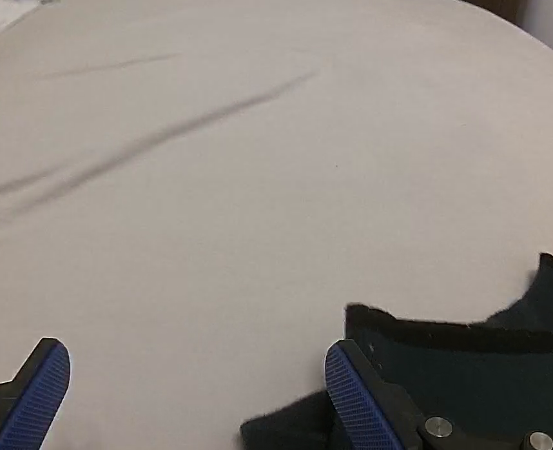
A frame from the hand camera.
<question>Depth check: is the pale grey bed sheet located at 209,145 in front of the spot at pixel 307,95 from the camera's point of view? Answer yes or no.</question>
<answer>Yes.</answer>
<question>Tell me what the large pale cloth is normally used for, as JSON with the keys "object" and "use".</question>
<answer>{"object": "large pale cloth", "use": "covering a surface such as a bed or table"}</answer>
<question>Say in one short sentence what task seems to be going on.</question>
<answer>The gripper seems to be handling a dark piece of fabric on a cloth-covered surface.</answer>
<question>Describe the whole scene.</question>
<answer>A broad surface covered in pale cloth fills most of the view, with a few soft creases running across its left side. Two gripper fingers with ridged blue pads reach in from the bottom edge, and a dark fabric item with a black trim lies at the lower right.</answer>
